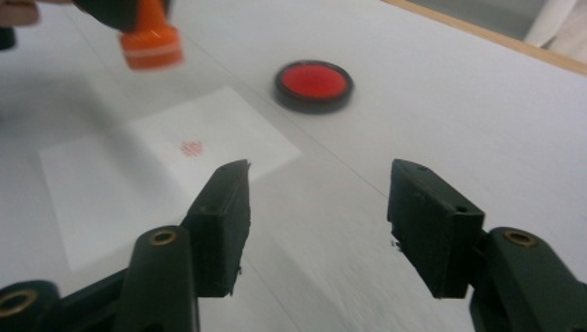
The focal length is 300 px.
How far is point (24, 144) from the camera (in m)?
0.207
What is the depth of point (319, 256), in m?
0.160
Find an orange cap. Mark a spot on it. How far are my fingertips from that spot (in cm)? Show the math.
Where the fingertips would meet: at (316, 183), depth ≈ 11.2 cm
Orange cap: at (151, 44), depth ≈ 12.9 cm
Forward = object depth − fingertip depth = 12.9 − 11.2 = 1.7 cm
Right of the fingertips ≈ -7.0 cm
Down from the fingertips ≈ -5.9 cm
Straight-line distance = √(forward² + right² + down²) = √(1.7² + (-7.0)² + (-5.9)²) = 9.3 cm
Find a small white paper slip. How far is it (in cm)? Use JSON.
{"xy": [128, 174], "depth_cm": 19.2}
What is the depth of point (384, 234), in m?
0.171
